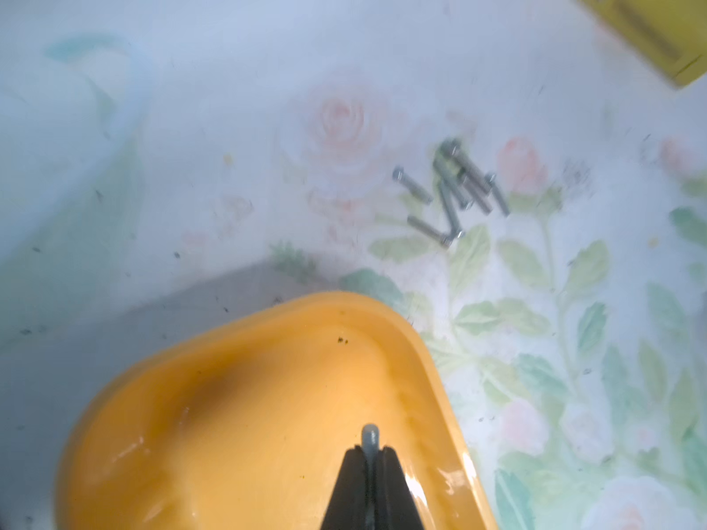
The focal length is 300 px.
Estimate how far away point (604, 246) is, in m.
0.241
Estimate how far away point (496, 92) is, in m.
0.248
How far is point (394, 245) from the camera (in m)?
0.214
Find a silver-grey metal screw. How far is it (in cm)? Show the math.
Position in the image: (400, 175)
Endpoints: (393, 169), (430, 203)
Apparent size = √((430 − 393)² + (203 − 169)²) = 50 px
Actual size ≈ 3.7 cm
Distance = focal length × actual size / apparent size = 300 × 3.7 / 50 = 22.2 cm
